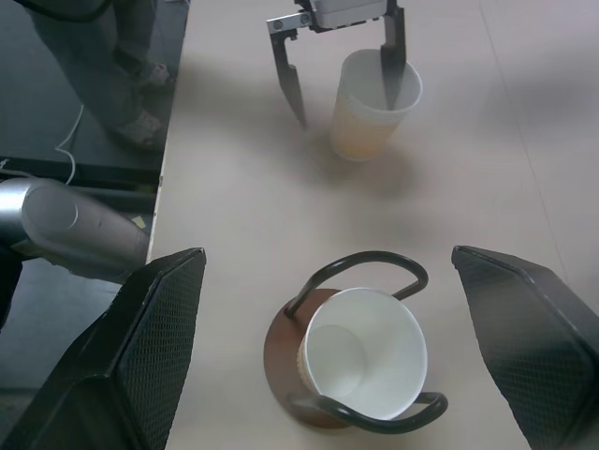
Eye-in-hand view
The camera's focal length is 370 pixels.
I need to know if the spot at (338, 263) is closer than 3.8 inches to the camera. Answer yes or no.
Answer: No.
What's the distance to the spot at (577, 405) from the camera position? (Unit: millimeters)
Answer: About 61 millimeters from the camera.
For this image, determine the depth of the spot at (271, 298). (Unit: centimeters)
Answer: The spot at (271, 298) sits about 30.4 centimeters away.
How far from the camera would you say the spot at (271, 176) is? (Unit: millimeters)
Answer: Depth: 355 millimeters.
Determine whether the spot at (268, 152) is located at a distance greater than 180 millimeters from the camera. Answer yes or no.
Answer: Yes.
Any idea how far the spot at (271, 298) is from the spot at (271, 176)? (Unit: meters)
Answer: My estimate is 0.118 meters.
